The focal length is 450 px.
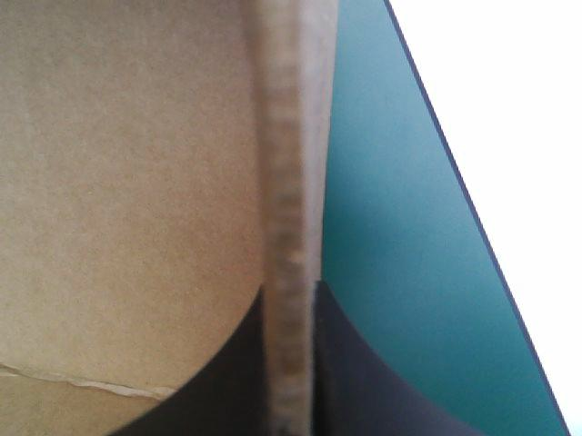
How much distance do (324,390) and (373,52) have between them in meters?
0.177

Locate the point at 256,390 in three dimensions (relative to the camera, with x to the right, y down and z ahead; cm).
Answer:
(-0.5, 3.0, 7.1)

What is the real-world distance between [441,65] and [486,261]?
96 millimetres

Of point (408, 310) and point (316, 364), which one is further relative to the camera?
point (408, 310)

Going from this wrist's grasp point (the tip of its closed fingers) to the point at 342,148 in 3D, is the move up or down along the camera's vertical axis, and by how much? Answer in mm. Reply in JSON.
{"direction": "up", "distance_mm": 56}

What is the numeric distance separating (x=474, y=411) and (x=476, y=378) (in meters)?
0.017

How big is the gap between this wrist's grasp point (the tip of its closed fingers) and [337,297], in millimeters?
106

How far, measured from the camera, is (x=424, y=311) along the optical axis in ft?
0.726

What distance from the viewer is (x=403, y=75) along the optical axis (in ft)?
0.704

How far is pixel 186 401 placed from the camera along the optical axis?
6.7 centimetres

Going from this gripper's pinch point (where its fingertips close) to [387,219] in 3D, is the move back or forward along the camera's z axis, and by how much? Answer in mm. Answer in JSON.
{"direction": "forward", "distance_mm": 97}

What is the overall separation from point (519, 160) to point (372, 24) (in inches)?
3.72

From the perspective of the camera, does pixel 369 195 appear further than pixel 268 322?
Yes

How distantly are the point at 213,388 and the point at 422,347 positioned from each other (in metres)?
0.175

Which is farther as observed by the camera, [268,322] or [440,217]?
[440,217]

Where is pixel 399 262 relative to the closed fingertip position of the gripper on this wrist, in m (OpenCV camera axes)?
(0.052, 0.000, 0.098)

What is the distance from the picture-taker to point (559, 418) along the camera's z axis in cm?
22.0

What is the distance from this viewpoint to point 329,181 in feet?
0.721

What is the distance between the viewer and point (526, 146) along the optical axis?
0.213 m

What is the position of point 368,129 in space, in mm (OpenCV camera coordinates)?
(38, -33, 217)

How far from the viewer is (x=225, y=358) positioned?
0.082 metres

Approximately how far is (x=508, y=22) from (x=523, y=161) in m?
0.065

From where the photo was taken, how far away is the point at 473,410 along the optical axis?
0.730ft

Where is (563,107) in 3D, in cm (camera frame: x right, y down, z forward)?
(12.7, -4.1, 21.0)

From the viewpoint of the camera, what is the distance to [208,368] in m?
0.079
